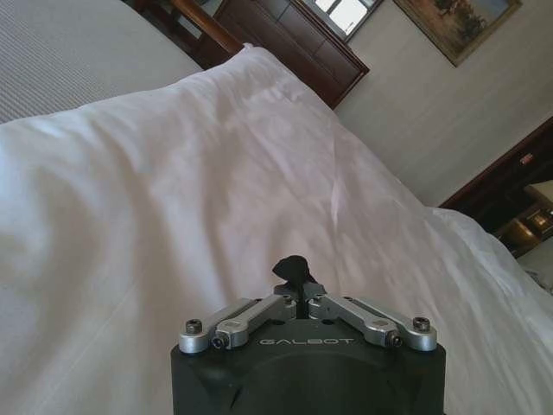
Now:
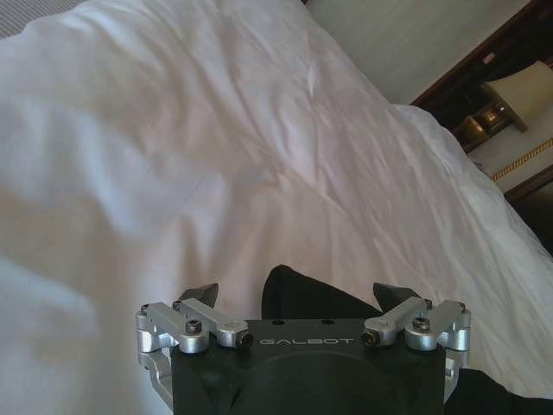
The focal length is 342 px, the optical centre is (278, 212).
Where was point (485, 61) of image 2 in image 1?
[522, 161]
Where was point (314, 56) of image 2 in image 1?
[340, 168]
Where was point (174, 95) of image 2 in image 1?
[43, 297]
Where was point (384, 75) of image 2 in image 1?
[415, 174]
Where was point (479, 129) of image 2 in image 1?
[529, 233]
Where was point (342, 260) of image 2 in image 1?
out of view
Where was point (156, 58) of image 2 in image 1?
[49, 214]
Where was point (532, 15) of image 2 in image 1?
out of view
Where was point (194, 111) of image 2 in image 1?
[88, 322]
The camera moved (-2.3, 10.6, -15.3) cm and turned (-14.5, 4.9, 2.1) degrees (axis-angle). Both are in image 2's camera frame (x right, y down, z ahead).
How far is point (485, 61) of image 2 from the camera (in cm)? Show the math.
Match in image 1: (522, 161)
Lens distortion: small
Without the rotation = (522, 161) rotated by (14.5, -4.9, -2.1) degrees = (493, 64)
Shift in x = 493 - 485 = 8 px, too small to triangulate
Depth: about 320.7 cm
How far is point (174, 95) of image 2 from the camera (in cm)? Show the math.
Match in image 1: (43, 297)
Lens distortion: small
Without the rotation = (43, 297) rotated by (14.5, -4.9, -2.1) degrees = (8, 221)
Shift in x = 8 - 174 = -166 px
Pixels from centre = 8 - 278 = -270 px
Depth = (focal length * move right - pixels from centre * move ahead) / shift = (342 * (-2.3) - (-270) * (-15.3)) / (-166) = (-786.6 - 4131) / (-166) = -4917.6 / (-166) = 29.6 cm
